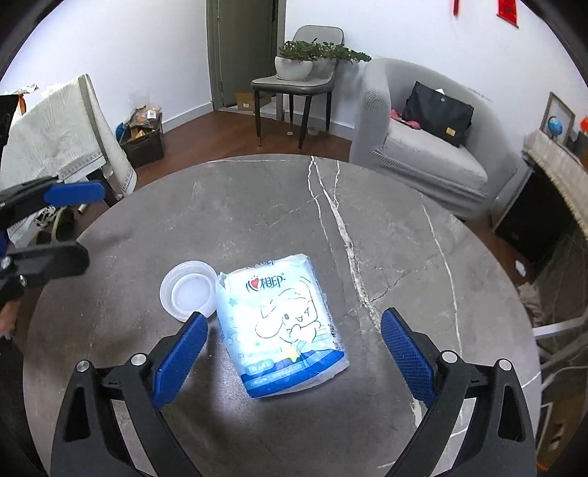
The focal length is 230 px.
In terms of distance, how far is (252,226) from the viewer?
0.174 m

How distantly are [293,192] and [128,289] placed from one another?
16.3 cm

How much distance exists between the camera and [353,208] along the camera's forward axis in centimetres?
19.2

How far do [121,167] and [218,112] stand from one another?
180.4 cm

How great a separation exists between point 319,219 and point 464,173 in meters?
0.833

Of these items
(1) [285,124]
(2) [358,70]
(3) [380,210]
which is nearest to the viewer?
(3) [380,210]

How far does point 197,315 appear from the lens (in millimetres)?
102

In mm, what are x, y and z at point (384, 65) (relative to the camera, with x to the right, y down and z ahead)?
(413, -824, 710)

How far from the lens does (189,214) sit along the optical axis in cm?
18.1

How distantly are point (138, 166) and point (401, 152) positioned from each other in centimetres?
157.6

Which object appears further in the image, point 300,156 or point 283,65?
point 283,65

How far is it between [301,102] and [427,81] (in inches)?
37.06

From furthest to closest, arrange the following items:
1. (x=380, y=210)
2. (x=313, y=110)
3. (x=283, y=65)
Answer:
(x=313, y=110) → (x=283, y=65) → (x=380, y=210)

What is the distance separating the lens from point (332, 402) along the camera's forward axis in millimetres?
98

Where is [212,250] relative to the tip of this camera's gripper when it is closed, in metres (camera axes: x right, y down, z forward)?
(-0.060, -0.035, 0.029)

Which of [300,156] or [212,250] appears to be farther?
[300,156]

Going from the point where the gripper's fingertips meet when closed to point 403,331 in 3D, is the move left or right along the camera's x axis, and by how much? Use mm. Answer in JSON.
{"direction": "right", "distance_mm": 47}

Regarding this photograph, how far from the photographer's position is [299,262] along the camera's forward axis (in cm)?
12.9

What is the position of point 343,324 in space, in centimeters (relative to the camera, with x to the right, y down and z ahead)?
(3.0, 4.6, 12.8)

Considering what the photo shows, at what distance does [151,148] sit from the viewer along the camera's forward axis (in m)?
1.191

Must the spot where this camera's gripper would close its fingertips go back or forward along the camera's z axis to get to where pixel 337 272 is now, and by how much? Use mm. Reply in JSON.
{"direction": "forward", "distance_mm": 21}

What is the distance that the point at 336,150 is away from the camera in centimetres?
131.3

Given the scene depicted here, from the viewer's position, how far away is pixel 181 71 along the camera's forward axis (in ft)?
4.466

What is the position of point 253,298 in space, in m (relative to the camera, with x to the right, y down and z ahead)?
(-0.021, 0.026, 0.113)

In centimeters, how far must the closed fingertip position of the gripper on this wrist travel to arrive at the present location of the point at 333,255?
5.1

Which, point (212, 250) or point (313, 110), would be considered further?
point (313, 110)

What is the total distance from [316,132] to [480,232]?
4.159 feet
